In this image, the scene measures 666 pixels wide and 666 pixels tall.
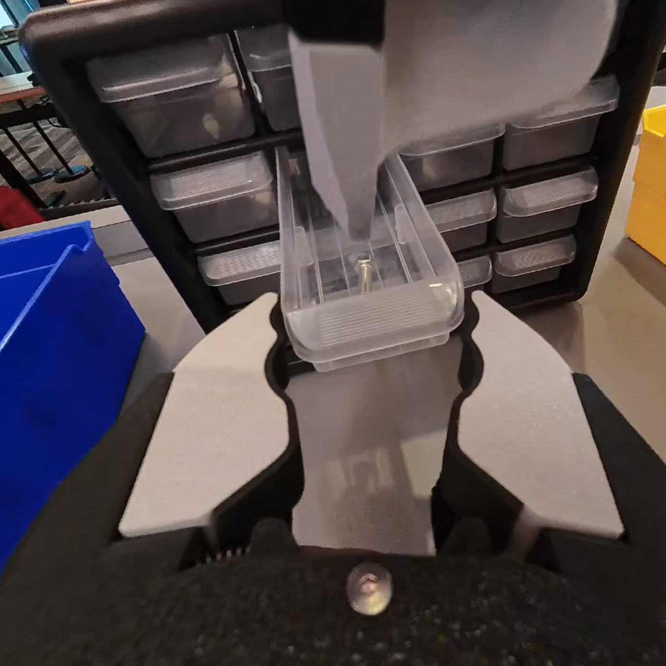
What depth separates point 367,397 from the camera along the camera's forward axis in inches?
10.23

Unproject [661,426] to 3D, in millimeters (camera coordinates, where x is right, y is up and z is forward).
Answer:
(187, -53, 197)

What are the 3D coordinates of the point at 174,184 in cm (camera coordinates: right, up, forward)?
(-7.3, 7.1, 18.9)

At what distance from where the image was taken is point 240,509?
0.221ft

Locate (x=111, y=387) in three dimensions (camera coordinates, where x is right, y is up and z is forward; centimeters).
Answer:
(-15.6, -3.9, 29.8)

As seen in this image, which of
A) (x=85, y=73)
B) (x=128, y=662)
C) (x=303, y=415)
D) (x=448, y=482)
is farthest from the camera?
(x=303, y=415)

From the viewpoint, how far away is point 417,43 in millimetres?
66

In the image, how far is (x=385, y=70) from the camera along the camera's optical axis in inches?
2.51

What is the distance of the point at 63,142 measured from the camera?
12.227ft

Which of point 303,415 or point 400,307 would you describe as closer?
point 400,307

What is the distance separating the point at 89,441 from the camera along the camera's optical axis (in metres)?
0.26

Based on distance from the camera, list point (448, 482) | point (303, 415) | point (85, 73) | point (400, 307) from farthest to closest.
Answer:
point (303, 415)
point (85, 73)
point (400, 307)
point (448, 482)

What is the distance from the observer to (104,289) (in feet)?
1.01

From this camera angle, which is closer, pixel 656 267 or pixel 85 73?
pixel 85 73

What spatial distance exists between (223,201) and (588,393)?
0.18m

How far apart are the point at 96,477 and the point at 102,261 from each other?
28.5cm

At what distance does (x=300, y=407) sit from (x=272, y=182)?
14.6cm

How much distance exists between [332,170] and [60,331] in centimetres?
23.8

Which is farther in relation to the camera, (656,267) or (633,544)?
(656,267)

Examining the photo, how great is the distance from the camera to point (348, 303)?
4.54 inches

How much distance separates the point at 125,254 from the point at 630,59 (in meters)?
0.50

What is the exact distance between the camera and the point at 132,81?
0.15m

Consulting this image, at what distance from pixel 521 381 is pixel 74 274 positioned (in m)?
0.29
